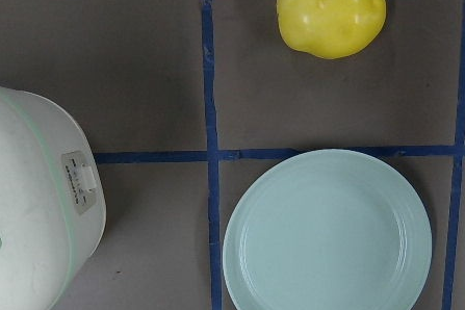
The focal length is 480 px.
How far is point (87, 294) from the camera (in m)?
0.469
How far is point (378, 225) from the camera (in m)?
0.469
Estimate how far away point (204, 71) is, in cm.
43.5
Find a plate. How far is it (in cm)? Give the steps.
Pixel: (328, 241)
Endpoints: (223, 251), (431, 251)
Size in the image = 431 − 223 = 208 px
Real size ≈ 20.2 cm
Depth = focal length × real size ÷ size in the image = 480 × 20.2 ÷ 208 = 46.6 cm
